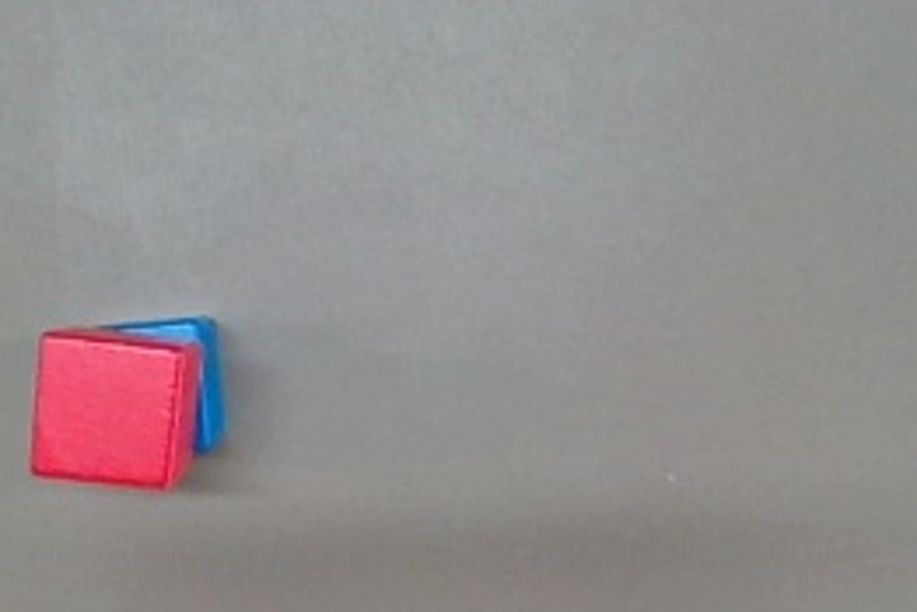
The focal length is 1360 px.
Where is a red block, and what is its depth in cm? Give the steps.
Location: (120, 393)
Edge pixels: (38, 400), (194, 415)
Apparent size = √((194 − 38)² + (415 − 400)²) = 157 px
Actual size ≈ 5.2 cm
Depth = focal length × actual size ÷ apparent size = 1360 × 5.2 ÷ 157 = 45.0 cm
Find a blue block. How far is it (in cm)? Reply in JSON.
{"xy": [211, 417], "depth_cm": 51.6}
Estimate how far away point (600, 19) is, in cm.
53.0
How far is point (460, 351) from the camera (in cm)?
54.8
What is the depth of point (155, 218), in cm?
54.1
